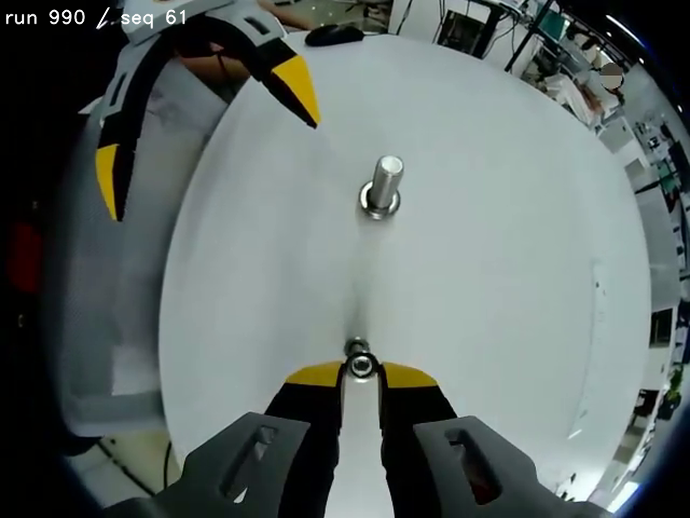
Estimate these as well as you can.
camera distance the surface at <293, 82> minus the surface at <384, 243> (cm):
-10.0
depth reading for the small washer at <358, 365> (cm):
12.3
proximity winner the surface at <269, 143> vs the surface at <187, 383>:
surface at <187, 383>
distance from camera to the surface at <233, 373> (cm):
17.1
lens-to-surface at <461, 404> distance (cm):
17.0
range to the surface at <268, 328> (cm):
18.1
